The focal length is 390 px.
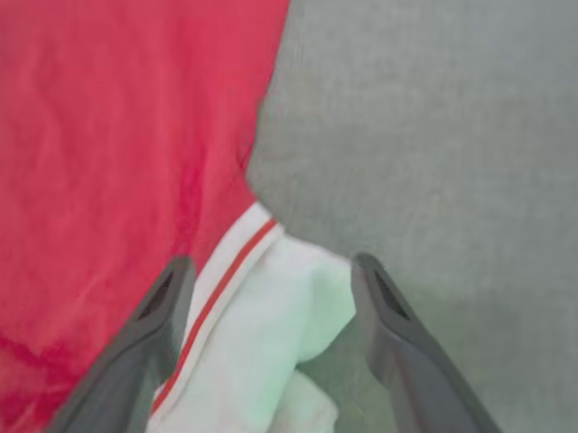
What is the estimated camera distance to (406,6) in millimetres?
224

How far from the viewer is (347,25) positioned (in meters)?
0.218

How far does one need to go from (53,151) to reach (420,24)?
213 mm

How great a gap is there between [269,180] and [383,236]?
2.39 inches

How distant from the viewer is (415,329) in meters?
0.081

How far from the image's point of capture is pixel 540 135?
202mm

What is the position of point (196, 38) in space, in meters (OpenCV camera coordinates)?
(-0.051, -0.099, 0.207)

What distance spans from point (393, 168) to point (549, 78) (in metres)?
0.107

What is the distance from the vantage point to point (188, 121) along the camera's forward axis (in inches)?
7.66

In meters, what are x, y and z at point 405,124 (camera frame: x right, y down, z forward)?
(0.059, -0.047, 0.199)

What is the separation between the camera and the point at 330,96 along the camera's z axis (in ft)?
0.664

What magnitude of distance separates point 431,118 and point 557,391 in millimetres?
136

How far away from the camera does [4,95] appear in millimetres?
195

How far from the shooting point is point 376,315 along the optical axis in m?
0.086

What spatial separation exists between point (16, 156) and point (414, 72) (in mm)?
215

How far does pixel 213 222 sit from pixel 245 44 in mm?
105

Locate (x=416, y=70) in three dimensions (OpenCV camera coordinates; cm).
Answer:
(6.9, -7.9, 20.9)

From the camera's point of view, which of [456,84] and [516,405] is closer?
[516,405]

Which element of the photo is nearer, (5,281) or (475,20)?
(5,281)

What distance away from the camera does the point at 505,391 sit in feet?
0.574

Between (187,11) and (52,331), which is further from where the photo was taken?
(187,11)
